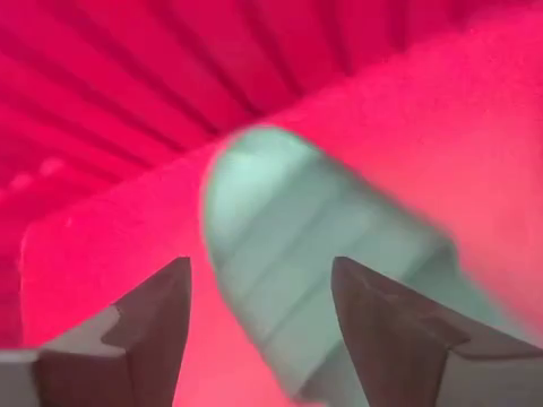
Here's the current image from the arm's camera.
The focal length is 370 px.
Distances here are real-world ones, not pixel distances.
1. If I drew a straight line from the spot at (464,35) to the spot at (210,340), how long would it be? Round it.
They're about 9 inches apart.
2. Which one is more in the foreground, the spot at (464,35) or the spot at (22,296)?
The spot at (464,35) is in front.
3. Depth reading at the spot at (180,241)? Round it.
I'd estimate 10 inches.
